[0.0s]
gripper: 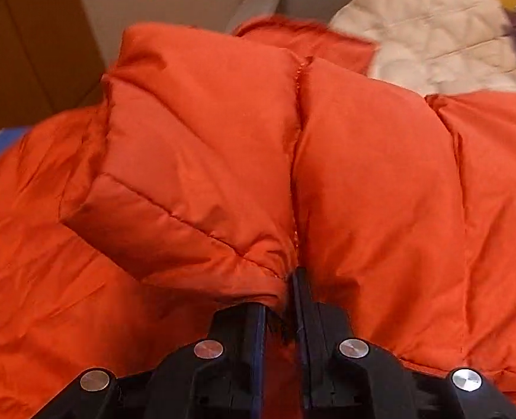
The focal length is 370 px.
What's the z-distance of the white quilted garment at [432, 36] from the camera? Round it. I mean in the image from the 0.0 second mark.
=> 59 centimeters
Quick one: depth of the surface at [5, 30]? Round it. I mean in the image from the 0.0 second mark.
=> 92 centimeters
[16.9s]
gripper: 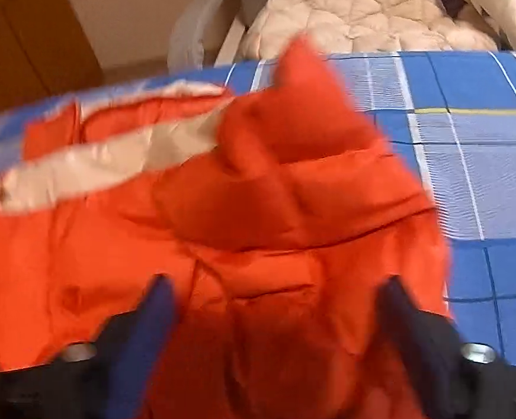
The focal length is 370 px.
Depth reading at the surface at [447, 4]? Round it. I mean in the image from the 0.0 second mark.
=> 57 centimeters
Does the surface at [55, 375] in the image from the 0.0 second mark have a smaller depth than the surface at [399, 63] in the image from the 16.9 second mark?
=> Yes
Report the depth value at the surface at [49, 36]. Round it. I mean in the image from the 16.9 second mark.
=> 128 centimeters
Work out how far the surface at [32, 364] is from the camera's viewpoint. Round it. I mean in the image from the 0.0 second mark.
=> 17 centimeters
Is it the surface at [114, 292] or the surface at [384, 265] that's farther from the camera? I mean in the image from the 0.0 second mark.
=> The surface at [114, 292]
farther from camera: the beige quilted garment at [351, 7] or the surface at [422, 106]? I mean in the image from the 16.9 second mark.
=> The beige quilted garment at [351, 7]
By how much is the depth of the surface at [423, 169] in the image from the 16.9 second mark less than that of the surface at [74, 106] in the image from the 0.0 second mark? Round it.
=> 104 centimeters
